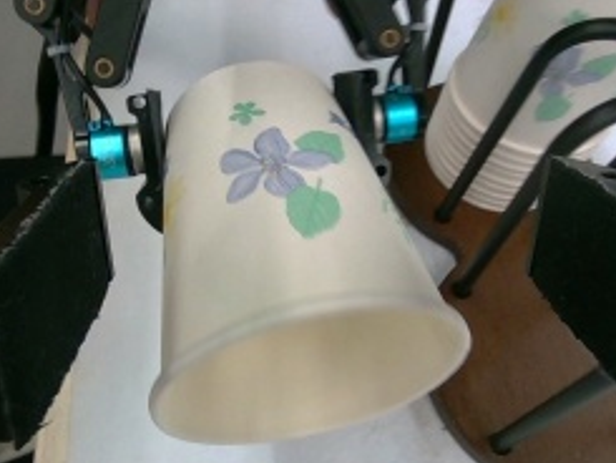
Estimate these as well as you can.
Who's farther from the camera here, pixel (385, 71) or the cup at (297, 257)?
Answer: pixel (385, 71)
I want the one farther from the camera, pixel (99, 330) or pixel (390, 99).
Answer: pixel (99, 330)
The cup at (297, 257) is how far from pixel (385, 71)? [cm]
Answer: roughly 24.6 cm
